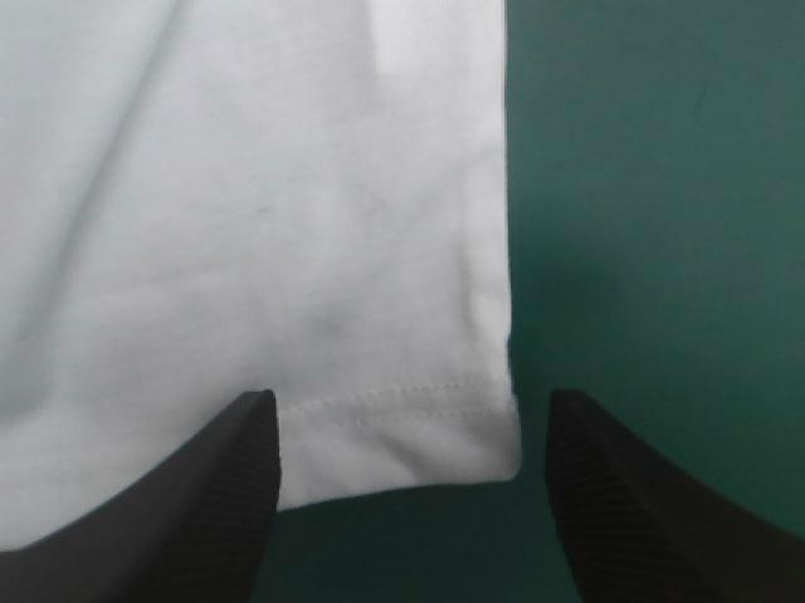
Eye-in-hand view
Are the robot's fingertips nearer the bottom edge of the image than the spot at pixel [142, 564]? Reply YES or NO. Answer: NO.
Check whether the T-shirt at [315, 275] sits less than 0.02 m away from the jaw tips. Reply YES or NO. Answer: NO.
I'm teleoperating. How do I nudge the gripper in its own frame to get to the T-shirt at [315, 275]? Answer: Left: 0.020 m, then up: 0.026 m, then forward: 0.019 m.
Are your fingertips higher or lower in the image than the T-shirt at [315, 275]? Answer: Lower.
